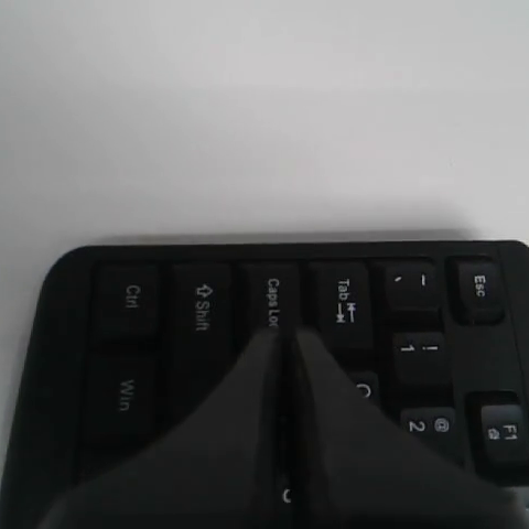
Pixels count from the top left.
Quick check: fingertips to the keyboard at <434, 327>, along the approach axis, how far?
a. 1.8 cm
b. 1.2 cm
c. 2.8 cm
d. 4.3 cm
c
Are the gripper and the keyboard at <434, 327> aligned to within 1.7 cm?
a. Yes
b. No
b
